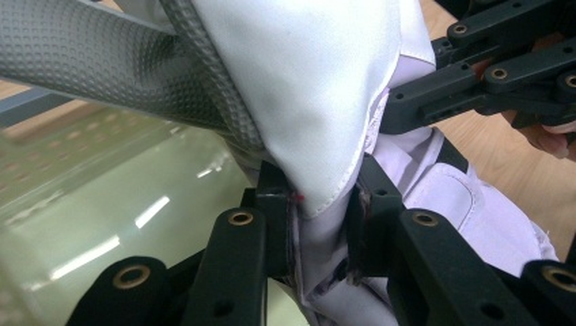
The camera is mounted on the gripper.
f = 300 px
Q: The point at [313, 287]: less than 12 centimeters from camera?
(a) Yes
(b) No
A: a
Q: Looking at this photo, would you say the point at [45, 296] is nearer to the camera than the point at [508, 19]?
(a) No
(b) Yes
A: a
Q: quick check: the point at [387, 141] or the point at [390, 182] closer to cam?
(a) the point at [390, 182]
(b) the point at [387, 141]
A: a
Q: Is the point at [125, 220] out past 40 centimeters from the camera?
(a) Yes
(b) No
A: b
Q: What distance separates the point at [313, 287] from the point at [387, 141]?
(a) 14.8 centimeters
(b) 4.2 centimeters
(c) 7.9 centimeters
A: c
